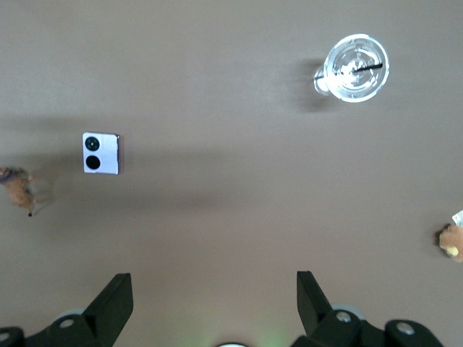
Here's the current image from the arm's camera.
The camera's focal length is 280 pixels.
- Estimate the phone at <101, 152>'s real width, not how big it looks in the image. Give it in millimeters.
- It measures about 81 millimeters.
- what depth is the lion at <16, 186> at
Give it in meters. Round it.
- About 0.59 meters.
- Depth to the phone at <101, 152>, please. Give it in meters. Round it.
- I'd estimate 0.60 meters.
